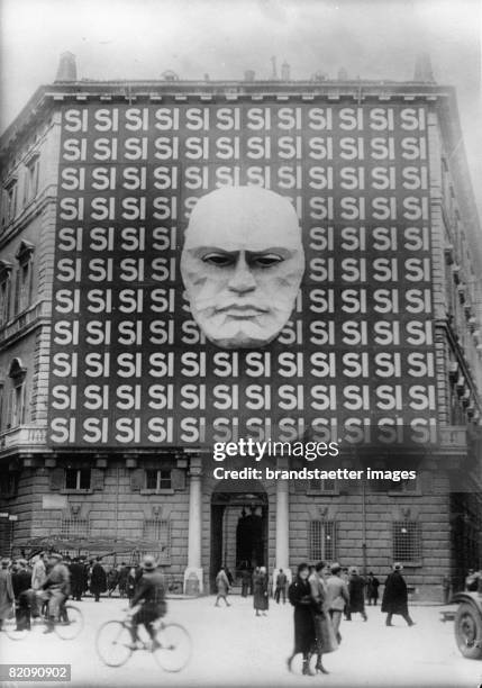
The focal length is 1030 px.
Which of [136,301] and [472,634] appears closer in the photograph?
[472,634]

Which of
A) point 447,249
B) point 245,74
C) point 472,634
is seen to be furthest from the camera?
point 447,249

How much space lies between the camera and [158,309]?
30297mm

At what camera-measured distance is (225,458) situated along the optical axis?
25453 mm

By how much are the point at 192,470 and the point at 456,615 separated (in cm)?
958

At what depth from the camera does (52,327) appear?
30.3 metres

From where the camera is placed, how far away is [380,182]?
2959cm

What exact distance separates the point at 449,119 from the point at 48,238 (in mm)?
12711

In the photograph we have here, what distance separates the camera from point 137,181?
30422 millimetres

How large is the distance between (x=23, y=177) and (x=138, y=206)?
576 cm

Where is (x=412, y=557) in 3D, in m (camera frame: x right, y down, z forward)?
(4.68, 5.80, 28.12)

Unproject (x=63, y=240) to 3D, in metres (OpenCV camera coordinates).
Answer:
(-5.16, -3.02, 30.02)

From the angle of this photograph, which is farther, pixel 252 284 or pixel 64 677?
pixel 252 284

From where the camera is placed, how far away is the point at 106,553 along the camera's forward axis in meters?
28.0

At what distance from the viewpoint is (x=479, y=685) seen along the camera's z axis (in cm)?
2055

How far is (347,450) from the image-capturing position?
25.9 metres

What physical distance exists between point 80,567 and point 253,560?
5.23 metres

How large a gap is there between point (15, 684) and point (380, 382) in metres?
13.5

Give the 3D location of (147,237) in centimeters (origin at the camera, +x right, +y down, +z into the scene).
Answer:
(-266, -303, 2948)

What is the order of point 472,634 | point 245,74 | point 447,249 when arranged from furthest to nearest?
1. point 447,249
2. point 245,74
3. point 472,634

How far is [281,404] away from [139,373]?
4220 mm

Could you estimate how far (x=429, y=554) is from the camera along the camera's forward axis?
2809 cm

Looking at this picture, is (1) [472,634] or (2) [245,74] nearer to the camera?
(1) [472,634]
